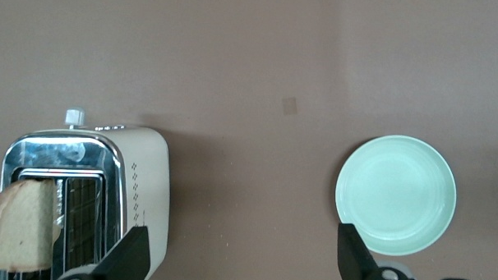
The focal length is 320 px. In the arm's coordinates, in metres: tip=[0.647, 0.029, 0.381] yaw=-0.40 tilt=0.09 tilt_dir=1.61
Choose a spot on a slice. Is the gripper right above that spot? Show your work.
Slice: at (28, 203)
Going straight down, the gripper lands at: (269, 147)
Offset right in the picture ≈ -0.272 m
Offset up in the picture ≈ -0.038 m
Picture right, in the arm's axes = (cos(yaw), sin(yaw)) = (cos(-0.40), sin(-0.40)) = (0.921, -0.389)
Picture up, in the arm's axes = (-sin(yaw), cos(yaw)) = (0.389, 0.921)
Move = offset right * picture right + offset up * picture up = -0.272 * (0.921, -0.389) + (-0.038) * (0.389, 0.921) = (-0.265, 0.071) m
Target = tip + move = (0.647, 0.029) + (-0.265, 0.071) = (0.382, 0.100) m
Length of the move = sqrt((-0.265)^2 + 0.071^2) = 0.274 m
Lined up (within 0.02 m)? 0.274 >= 0.02, so no
